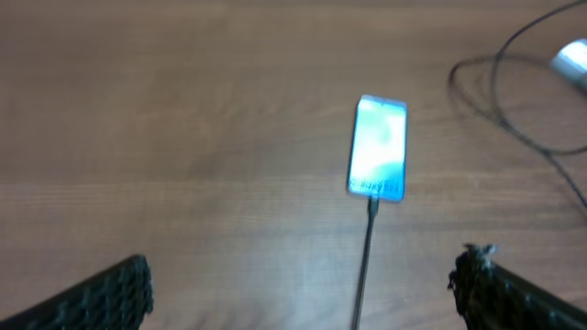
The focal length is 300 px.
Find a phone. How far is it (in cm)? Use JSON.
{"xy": [376, 180], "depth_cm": 40.0}
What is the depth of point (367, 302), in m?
0.337
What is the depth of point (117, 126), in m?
0.426
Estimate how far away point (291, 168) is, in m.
0.410
